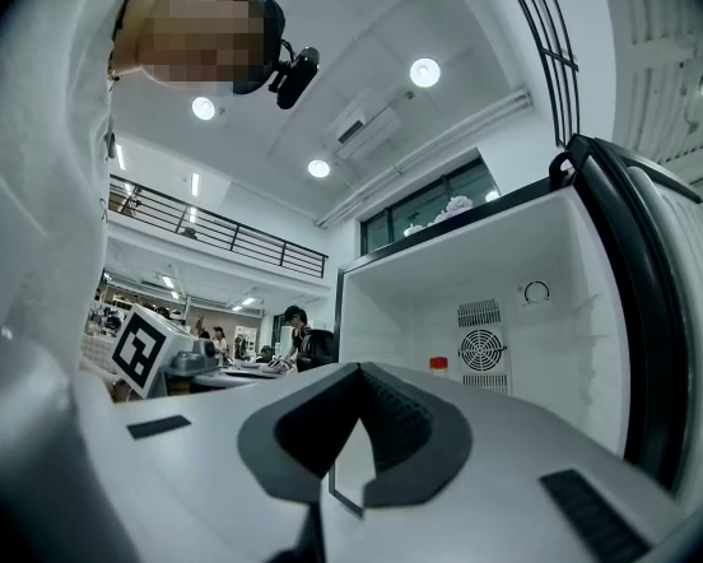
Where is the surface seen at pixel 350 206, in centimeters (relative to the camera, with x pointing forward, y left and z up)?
(481.0, 2.8, 195.0)

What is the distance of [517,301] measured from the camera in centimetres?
29.6

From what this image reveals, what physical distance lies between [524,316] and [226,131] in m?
4.913

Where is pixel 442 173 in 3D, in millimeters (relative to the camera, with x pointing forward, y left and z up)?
(3229, -1789, 2122)

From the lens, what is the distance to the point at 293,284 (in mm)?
4649

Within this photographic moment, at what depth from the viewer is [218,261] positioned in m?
3.593

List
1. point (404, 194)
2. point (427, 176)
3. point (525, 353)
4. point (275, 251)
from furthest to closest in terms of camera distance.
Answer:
1. point (275, 251)
2. point (404, 194)
3. point (427, 176)
4. point (525, 353)

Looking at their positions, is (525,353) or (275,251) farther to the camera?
(275,251)

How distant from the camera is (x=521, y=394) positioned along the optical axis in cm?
25.0

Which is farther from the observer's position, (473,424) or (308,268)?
(308,268)

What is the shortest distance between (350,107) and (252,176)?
9.112ft

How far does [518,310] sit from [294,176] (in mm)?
4850

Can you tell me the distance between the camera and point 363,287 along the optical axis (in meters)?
0.397

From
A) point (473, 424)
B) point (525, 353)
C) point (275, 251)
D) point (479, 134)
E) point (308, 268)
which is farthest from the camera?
point (308, 268)

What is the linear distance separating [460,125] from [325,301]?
16.035ft

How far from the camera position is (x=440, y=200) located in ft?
10.877

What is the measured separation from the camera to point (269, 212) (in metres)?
4.469

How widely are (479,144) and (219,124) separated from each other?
4.888 m

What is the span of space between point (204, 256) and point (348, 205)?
11.653ft

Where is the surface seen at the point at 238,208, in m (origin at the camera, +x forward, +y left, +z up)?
(3.957, 2.634, 1.662)

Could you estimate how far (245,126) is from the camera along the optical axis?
9.281ft

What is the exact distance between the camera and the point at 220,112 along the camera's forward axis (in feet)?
8.198

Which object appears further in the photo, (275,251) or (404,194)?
(275,251)
